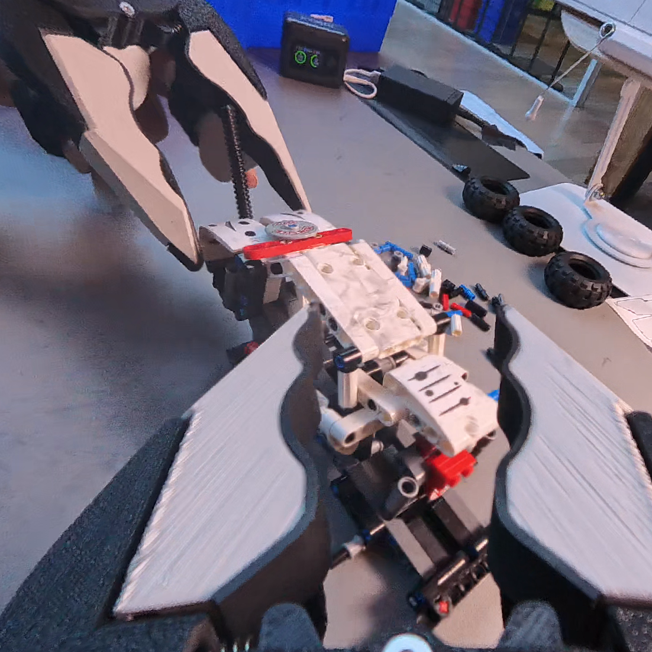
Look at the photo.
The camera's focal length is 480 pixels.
Which is nearer in depth, pixel <568, 564> or pixel <375, 391>?
A) pixel <375, 391>
B) pixel <568, 564>
Answer: B)
Distance from pixel <432, 28> to pixel <449, 18>?
A) 43 cm
B) 8 cm
C) 14 cm
D) 24 cm
Answer: A)
Report the depth value at pixel <449, 18>.
A) 328 cm
B) 986 cm
C) 683 cm
D) 474 cm
Answer: D)
Check which of pixel <432, 28> and pixel <213, 609> is farther from the camera.
A) pixel <213, 609>
B) pixel <432, 28>
Answer: B)
As seen in the photo, which lies farther from the camera: pixel <596, 88> or pixel <210, 647>?
A) pixel <596, 88>
B) pixel <210, 647>
Answer: A)
Using depth, how far is pixel <210, 647> from pixel <375, 391>?
A) 8 cm
B) 12 cm
Answer: B)
how far away is pixel <596, 88> from pixel <213, 609>
A) 3273 cm
B) 975 cm
C) 532 cm
D) 1786 cm
Answer: C)
